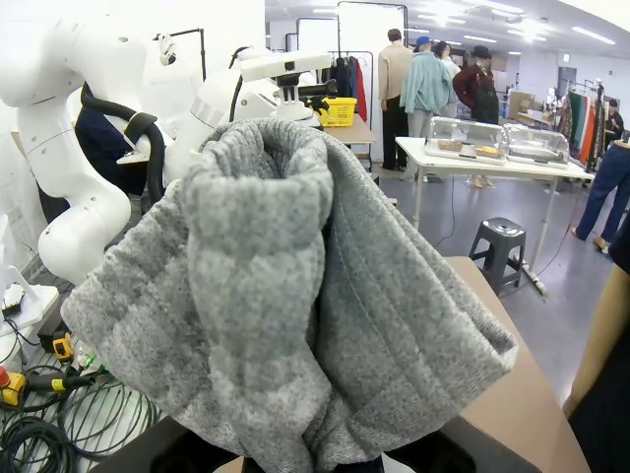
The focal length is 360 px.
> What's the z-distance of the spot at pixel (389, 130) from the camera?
About 13 feet
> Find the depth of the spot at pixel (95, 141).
About 7 feet
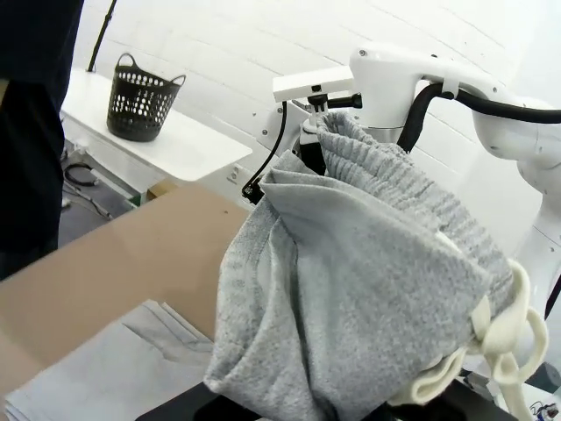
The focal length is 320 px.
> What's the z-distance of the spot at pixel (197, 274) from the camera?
About 2 feet
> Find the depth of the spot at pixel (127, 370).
About 1 foot
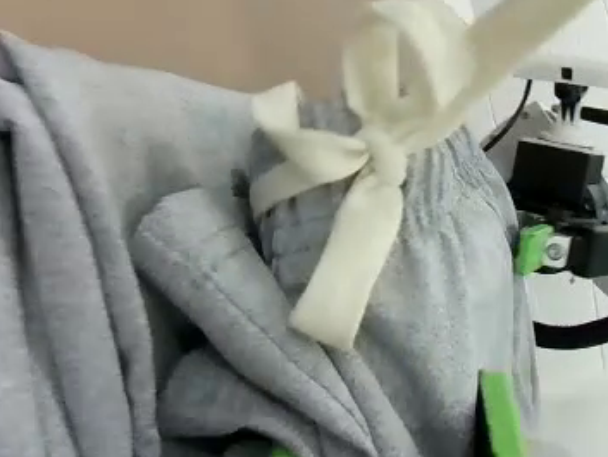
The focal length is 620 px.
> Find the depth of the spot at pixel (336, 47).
About 1 foot
